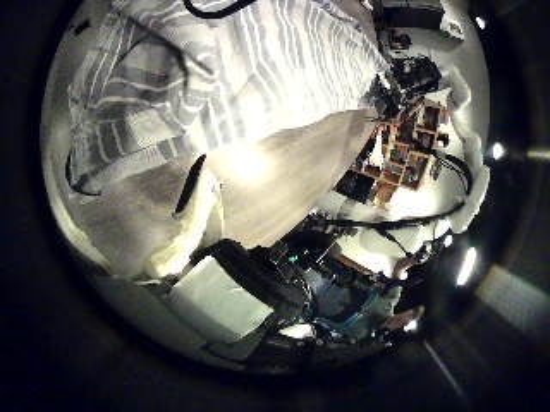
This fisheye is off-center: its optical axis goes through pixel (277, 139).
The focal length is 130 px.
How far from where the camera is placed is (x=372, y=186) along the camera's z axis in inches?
82.02

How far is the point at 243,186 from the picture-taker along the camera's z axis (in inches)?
6.81

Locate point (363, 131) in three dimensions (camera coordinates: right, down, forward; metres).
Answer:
(0.368, -0.032, 0.491)

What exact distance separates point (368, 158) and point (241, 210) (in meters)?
1.711

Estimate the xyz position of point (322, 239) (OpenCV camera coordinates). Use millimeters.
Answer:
(189, 422, 439)

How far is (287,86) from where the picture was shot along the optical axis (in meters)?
0.148

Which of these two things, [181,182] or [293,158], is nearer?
[181,182]

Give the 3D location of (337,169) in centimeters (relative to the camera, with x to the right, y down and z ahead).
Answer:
(18.8, 9.4, 37.6)

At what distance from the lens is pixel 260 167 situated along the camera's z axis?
18.5 centimetres

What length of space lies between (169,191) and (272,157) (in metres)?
0.144

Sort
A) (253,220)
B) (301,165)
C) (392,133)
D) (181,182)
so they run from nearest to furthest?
1. (181,182)
2. (253,220)
3. (301,165)
4. (392,133)

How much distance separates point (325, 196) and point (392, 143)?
210.9cm

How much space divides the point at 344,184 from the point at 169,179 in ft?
8.131

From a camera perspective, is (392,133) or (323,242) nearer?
(323,242)

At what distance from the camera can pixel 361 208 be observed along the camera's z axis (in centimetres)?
36.7

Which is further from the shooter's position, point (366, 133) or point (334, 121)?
point (366, 133)

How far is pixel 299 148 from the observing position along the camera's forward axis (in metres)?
0.233

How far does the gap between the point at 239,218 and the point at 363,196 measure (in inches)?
112.57

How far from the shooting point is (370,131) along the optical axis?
58.4 cm

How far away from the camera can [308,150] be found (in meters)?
0.251

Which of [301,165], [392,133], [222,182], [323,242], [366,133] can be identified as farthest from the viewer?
[392,133]

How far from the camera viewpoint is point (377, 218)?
1.011ft

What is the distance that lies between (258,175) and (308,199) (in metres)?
0.184
